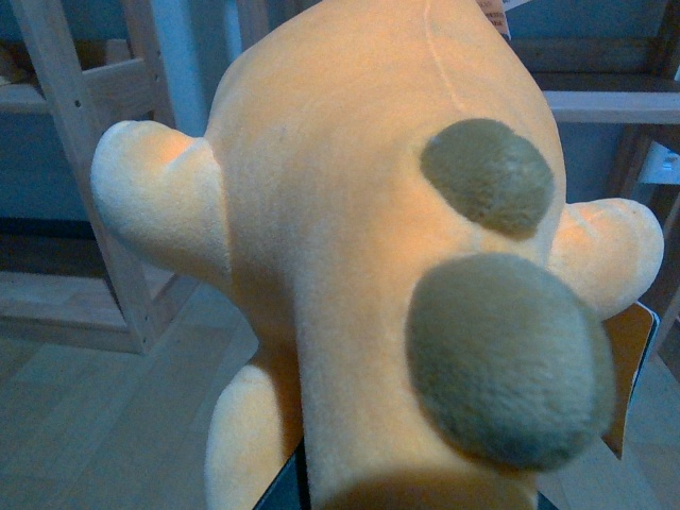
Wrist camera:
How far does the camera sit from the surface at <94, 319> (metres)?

0.894m

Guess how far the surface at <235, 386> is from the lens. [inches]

4.7in

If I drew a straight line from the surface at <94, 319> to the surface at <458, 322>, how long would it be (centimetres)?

101.0cm

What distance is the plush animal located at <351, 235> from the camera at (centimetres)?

6.3cm

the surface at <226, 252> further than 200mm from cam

No

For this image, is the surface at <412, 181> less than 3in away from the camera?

Yes

